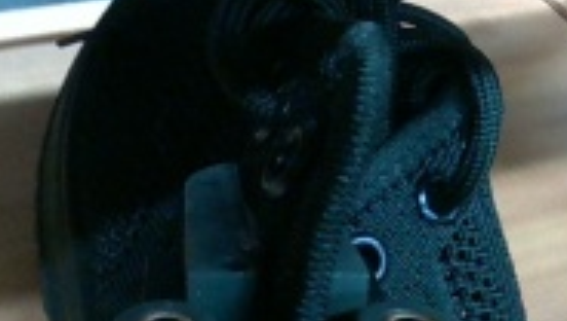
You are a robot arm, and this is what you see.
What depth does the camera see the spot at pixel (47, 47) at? Around 10.9 in.
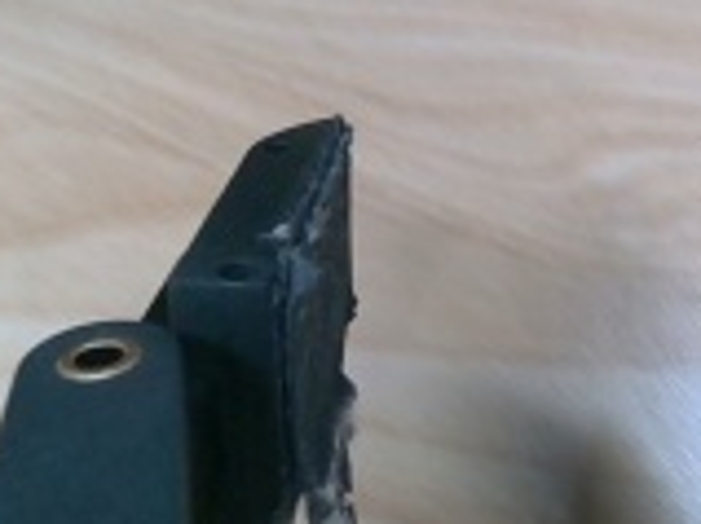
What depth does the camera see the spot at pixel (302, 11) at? Around 6.8 in.
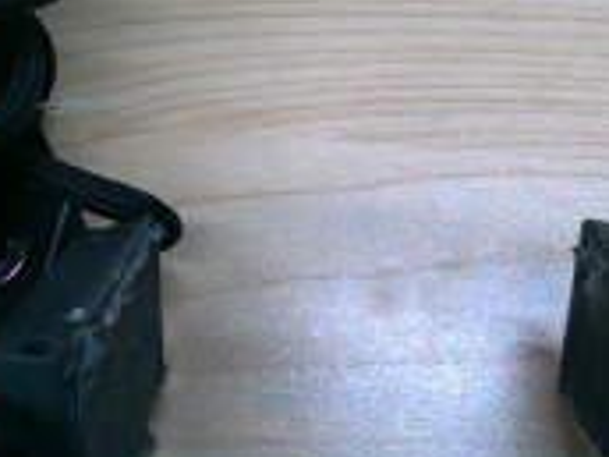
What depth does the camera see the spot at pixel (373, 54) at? Around 5.4 in.
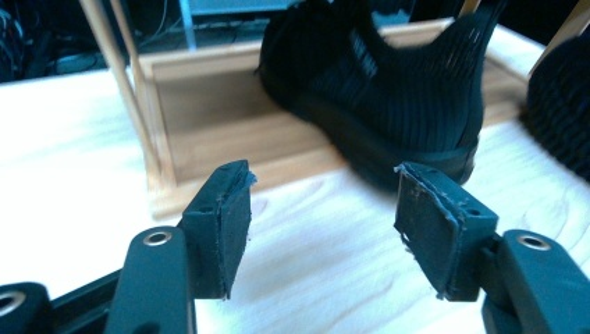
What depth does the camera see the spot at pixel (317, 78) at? Around 9.9 in.
